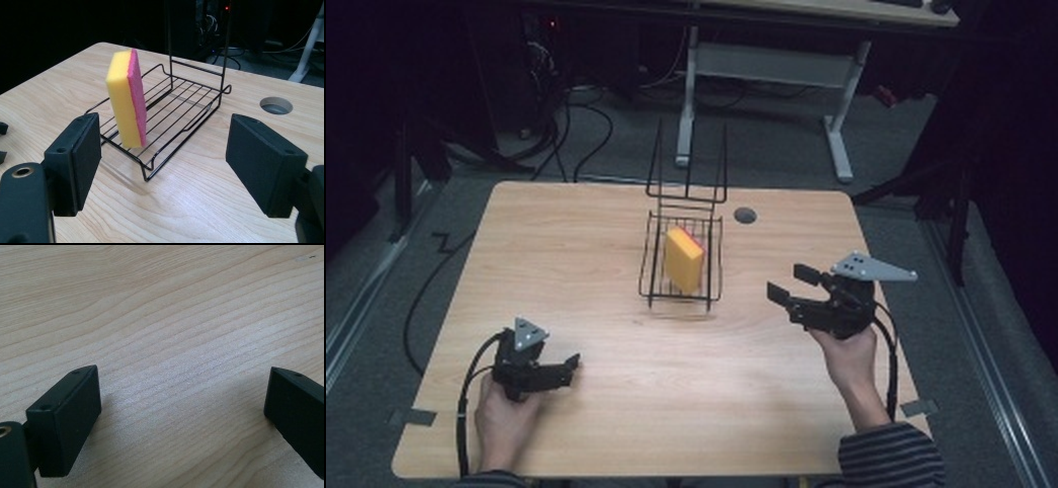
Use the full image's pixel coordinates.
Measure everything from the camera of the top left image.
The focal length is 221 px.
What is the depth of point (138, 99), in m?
0.257
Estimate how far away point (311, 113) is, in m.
0.345
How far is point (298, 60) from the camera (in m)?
1.638
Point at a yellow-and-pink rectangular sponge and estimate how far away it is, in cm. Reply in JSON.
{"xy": [128, 95], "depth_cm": 23.7}
